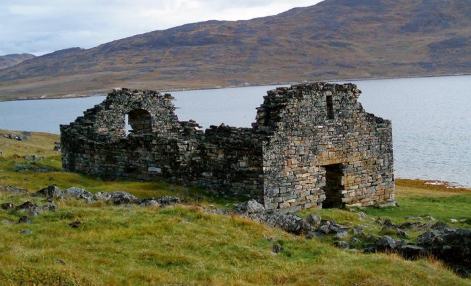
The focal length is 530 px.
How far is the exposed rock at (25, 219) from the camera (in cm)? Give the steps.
Endpoints: (18, 220), (32, 220)
Real span ≈ 37.6 cm
Span in the image = 32 - 18 = 14 px
Distance = focal length * real span / span in the image = 530 * 37.6 / 14 = 1423.4 cm
